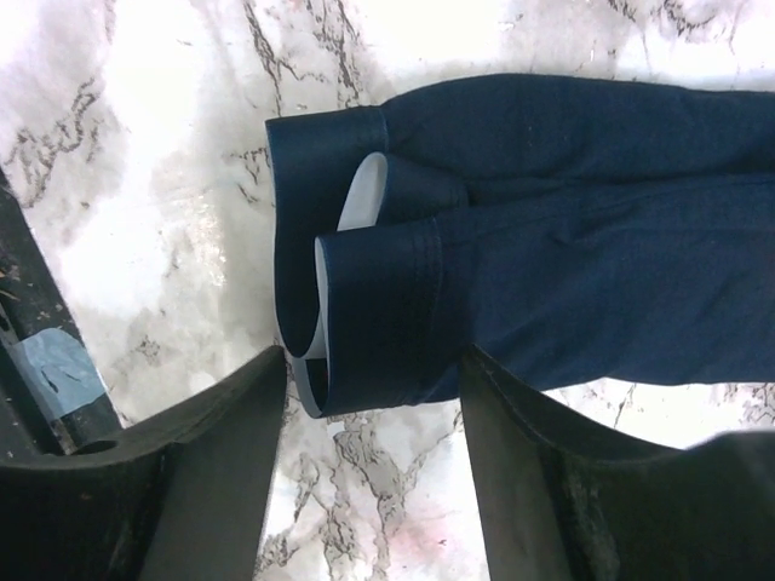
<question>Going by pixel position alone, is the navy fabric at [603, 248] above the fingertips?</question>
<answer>Yes.</answer>
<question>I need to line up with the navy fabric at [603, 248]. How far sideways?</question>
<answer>7.1 cm right, more or less.</answer>
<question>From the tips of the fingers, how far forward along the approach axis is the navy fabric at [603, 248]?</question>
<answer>2.1 cm.</answer>
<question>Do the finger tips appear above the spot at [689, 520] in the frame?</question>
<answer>Yes.</answer>
